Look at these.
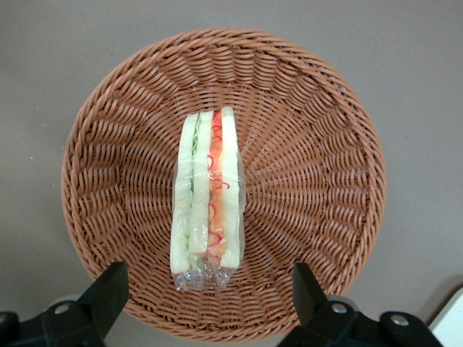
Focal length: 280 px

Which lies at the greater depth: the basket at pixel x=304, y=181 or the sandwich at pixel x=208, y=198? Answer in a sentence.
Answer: My answer is the basket.
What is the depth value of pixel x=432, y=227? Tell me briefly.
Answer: Approximately 31.9 cm.
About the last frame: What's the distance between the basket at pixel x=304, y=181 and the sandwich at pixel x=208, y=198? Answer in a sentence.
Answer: I'd say 12.4 cm.
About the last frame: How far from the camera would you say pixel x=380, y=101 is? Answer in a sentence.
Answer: Pixel x=380, y=101 sits about 29.5 cm away.
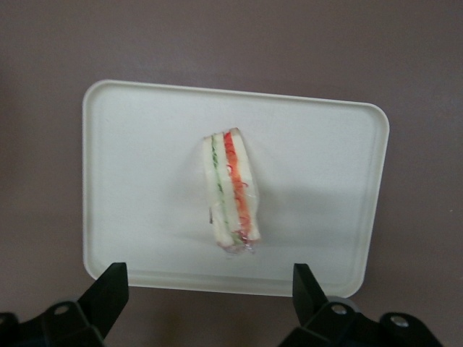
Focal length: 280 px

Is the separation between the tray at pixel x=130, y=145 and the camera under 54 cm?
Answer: yes
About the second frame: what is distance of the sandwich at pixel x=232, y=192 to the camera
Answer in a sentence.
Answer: It's about 30.2 cm away.
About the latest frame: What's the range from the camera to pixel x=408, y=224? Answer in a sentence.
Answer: It's 38.0 cm away.
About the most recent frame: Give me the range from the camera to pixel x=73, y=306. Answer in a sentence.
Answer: The depth is 10.6 cm.
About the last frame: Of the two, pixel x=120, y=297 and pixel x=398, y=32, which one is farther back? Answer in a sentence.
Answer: Pixel x=398, y=32 is further away.
